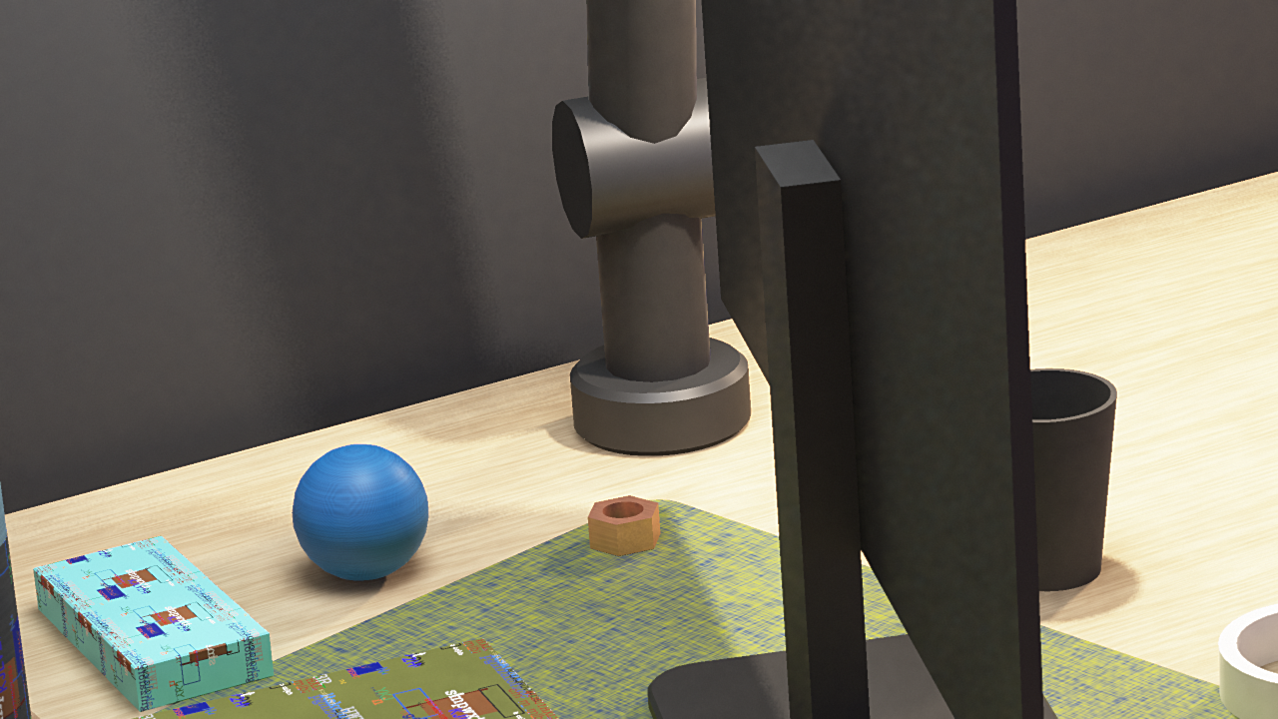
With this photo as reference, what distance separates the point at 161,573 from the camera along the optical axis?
2.075m

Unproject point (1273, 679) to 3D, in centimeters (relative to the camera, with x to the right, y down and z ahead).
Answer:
(27.7, 14.0, 188.0)

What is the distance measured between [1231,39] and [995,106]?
114.7cm

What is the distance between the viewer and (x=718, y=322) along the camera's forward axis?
245.0 centimetres

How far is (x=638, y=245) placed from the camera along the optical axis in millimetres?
2208

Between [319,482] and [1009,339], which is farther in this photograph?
[319,482]

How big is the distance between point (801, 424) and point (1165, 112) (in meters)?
0.837

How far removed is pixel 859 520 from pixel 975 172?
33.2 centimetres

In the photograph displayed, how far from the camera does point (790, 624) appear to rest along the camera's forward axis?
186.5cm

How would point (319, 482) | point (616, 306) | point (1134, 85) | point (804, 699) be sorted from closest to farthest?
point (804, 699) < point (319, 482) < point (616, 306) < point (1134, 85)

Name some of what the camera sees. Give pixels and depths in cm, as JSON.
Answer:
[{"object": "ball", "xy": [360, 511], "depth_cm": 207.0}, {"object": "nut", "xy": [624, 525], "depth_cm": 211.0}]

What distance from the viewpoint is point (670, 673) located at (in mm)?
1961

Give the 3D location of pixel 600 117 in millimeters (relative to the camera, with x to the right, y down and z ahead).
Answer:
(-19, -123, 2187)

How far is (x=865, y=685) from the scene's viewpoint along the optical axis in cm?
183.7

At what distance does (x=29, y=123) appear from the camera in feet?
7.217

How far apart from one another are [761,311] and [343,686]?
0.868 ft

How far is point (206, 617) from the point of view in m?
2.023

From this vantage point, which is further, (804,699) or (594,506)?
(594,506)
